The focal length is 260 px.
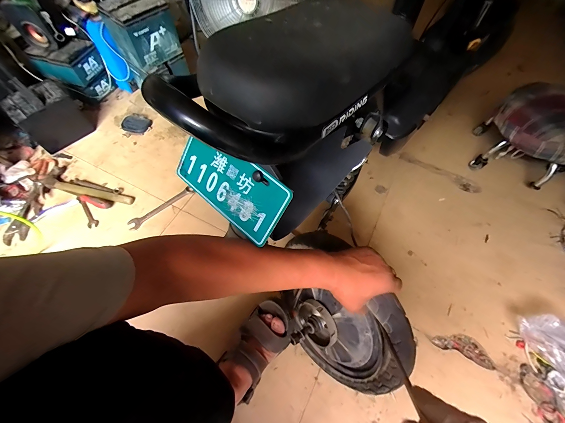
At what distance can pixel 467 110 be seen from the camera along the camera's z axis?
1.211 m

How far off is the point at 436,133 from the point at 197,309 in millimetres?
1114

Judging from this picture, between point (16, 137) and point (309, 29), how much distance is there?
1.317m

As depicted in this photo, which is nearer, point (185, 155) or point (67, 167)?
point (185, 155)

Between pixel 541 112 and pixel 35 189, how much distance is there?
5.515 feet

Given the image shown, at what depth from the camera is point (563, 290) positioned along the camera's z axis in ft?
2.568

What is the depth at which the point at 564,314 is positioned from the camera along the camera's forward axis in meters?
0.748

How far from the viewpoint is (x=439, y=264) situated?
824 millimetres

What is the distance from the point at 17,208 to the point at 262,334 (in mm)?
911

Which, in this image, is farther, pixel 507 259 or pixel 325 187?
pixel 507 259

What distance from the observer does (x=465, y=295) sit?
77.4 centimetres

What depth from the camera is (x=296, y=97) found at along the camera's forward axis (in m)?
0.256

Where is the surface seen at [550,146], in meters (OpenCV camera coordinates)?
(0.819, -0.199, 0.803)

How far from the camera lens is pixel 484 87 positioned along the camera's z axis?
4.092ft

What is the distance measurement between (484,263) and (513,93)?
61.8 centimetres

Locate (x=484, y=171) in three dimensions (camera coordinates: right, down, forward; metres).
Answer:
(0.766, -0.150, 0.997)

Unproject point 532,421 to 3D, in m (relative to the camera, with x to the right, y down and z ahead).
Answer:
(0.598, 0.502, 0.628)

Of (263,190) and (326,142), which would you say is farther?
(326,142)

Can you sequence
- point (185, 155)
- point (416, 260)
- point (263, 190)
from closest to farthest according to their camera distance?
point (263, 190) → point (185, 155) → point (416, 260)

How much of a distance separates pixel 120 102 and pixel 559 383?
67.51 inches

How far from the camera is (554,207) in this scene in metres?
0.926

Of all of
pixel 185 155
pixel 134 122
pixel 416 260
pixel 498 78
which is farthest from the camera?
pixel 498 78

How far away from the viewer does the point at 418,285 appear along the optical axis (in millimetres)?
786
